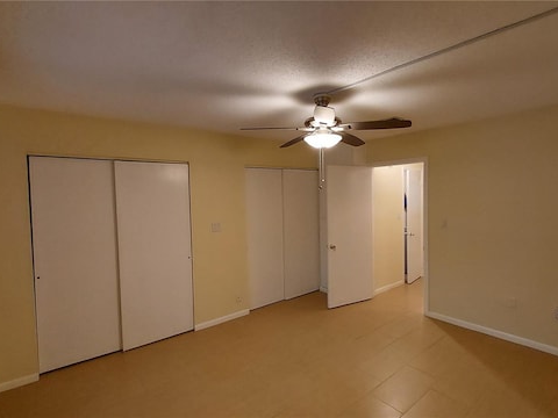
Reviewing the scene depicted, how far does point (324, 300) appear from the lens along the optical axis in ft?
14.2

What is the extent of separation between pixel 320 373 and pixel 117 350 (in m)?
2.01

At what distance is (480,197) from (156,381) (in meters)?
3.59

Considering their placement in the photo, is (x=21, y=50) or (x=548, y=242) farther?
(x=548, y=242)

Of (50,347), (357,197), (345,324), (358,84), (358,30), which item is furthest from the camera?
(357,197)

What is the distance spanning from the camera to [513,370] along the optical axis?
254 cm

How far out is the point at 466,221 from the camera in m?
3.33

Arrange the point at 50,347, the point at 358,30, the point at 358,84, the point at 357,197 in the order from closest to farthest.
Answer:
the point at 358,30, the point at 358,84, the point at 50,347, the point at 357,197

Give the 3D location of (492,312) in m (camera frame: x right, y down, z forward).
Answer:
(2.26, 1.10, 3.19)

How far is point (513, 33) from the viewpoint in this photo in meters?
1.46

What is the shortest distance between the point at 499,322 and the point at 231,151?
3.47 meters

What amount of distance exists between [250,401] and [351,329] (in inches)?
60.2

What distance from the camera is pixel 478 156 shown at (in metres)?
3.20

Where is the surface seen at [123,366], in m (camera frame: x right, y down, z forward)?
(-1.42, 1.44, 2.78)

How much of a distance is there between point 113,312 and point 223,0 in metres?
2.95

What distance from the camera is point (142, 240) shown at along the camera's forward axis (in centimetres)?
312

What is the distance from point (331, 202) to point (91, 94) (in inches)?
110

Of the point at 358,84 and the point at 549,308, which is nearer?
the point at 358,84

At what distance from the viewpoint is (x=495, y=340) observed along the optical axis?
3080 mm

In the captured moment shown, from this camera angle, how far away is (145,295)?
10.4 feet

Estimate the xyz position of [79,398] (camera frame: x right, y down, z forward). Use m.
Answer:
(-1.53, 1.46, 2.34)

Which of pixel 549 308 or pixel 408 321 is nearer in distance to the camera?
pixel 549 308

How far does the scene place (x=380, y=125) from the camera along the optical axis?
208cm
